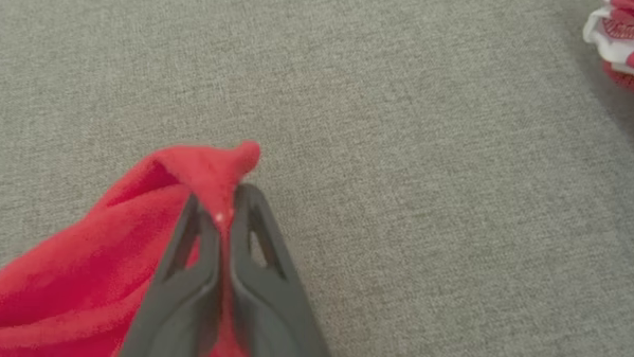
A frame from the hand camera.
Give an estimate of the distance between the surface at (556, 291) and the surface at (428, 85).

3.4 in

Which is nearer in depth, the surface at (500, 285) or the surface at (462, 97)?

The surface at (500, 285)

From the camera, how far is the surface at (428, 85)?

8.0 in

Looking at this photo, is the surface at (567, 243) or the surface at (350, 103) farther from where the picture was taken?

The surface at (350, 103)

How much distance separates the camera from the surface at (556, 291)?

6.5 in

distance from camera to the surface at (116, 167)?

7.3 in

